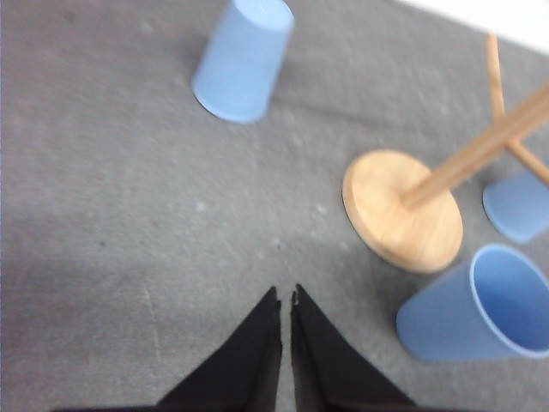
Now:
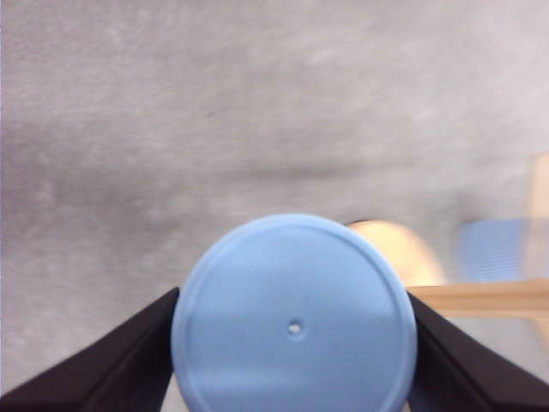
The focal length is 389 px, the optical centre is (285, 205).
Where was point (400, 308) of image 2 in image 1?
moved
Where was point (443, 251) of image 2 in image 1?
[462, 194]
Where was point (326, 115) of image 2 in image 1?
[360, 88]
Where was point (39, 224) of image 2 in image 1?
[173, 90]
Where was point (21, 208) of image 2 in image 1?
[165, 80]
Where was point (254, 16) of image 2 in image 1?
[313, 30]
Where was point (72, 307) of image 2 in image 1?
[183, 132]
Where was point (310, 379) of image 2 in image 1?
out of view
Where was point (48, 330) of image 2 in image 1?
[168, 138]
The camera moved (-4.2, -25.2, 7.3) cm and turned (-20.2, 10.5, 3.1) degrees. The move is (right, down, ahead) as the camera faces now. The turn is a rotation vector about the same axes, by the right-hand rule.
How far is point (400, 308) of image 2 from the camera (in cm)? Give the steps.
In image 1: it moved, so can't triangulate
Estimated depth: about 9.5 cm
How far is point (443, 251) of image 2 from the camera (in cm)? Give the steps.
In image 1: (462, 194)
Lens distortion: small
Without the rotation = (462, 194) rotated by (20.2, -10.5, -3.1) degrees = (387, 46)
Shift in y = 46 - 251 = -205 px
Pixels from centre = 46 - 205 = -159 px
Depth = (focal length * move down - pixels from centre * move ahead) / shift = (389 * (-25.2) - (-159) * 7.3) / (-205) = (-9802.8 - (-1160.7)) / (-205) = -8642.1 / (-205) = 42.2 cm
